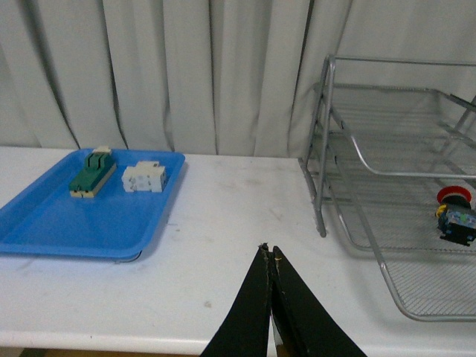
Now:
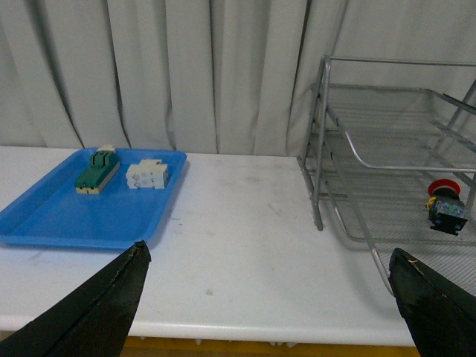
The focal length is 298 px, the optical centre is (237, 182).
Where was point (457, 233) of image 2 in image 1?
[468, 244]
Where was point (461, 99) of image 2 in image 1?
[469, 100]
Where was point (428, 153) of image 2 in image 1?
[436, 157]
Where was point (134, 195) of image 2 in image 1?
[130, 199]
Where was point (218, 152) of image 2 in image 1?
[217, 153]
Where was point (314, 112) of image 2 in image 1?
[317, 113]
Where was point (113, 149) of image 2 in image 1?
[109, 151]
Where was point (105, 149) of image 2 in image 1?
[100, 150]
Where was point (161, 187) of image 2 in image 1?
[159, 190]
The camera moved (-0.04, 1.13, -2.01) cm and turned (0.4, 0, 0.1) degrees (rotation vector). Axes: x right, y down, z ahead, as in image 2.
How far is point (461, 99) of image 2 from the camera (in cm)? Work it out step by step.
Match in image 1: (469, 100)
Lens distortion: small
Corrected for the turn = (469, 100) rotated by (-0.4, 0, -0.1) degrees = (468, 102)
Shift in x = 468 - 461 = 7 px, too small to triangulate
Depth by eye ≈ 63.7 cm
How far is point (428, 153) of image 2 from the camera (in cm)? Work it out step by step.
Match in image 1: (436, 157)
Lens distortion: small
Corrected for the turn = (436, 157) rotated by (-0.4, 0, -0.1) degrees = (436, 159)
Shift in x = 436 - 428 = 8 px, too small to triangulate
Depth by eye ≈ 62.7 cm
